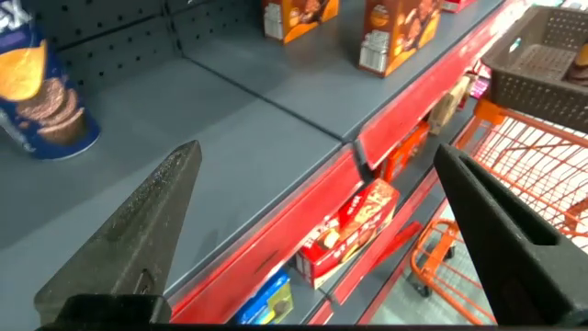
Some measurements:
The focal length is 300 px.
The surface at x=494, y=283 lies at a distance from the surface at x=145, y=217 of about 4.0 in.
Seen from the camera, the surface at x=494, y=283 lies at a depth of 3.4 in.
In this photo, of the surface at x=576, y=98 and the surface at x=561, y=259, the one closer to the camera is the surface at x=561, y=259.
For the surface at x=175, y=171 versus the surface at x=559, y=43, the deeper object is the surface at x=559, y=43.
